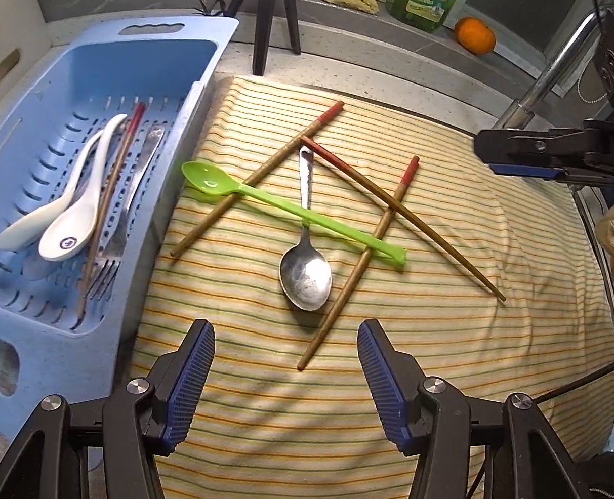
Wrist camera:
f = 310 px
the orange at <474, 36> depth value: 0.368 m
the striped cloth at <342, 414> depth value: 0.168 m
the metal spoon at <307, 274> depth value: 0.199 m
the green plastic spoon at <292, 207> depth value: 0.215 m
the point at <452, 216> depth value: 0.265 m
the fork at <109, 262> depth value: 0.196 m
